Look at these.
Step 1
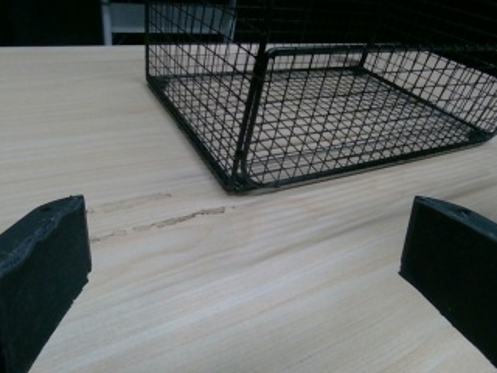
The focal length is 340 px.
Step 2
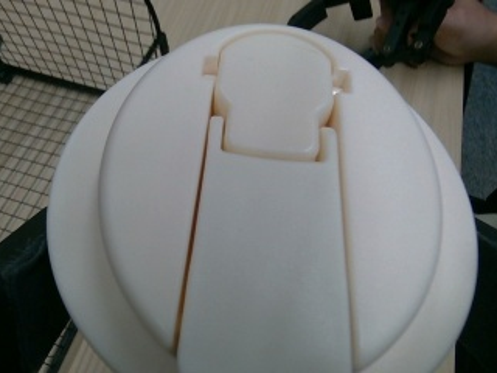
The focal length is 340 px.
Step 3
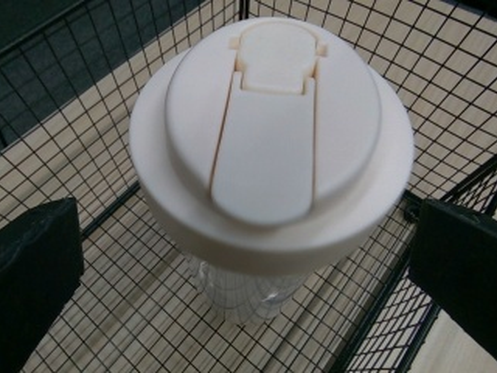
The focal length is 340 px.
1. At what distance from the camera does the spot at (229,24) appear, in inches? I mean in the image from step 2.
About 15.3 inches
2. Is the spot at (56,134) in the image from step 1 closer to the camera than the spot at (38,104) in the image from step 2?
Yep
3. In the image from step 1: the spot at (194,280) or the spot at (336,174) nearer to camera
The spot at (194,280)
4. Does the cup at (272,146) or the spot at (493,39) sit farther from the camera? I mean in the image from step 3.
The spot at (493,39)
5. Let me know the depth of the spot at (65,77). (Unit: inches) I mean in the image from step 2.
About 13.5 inches
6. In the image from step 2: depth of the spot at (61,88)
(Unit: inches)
About 13.1 inches
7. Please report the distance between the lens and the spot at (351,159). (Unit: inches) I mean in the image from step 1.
About 12.4 inches
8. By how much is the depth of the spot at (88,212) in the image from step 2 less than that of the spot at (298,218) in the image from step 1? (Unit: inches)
7.0 inches
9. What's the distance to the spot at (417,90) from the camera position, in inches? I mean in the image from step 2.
About 14.1 inches
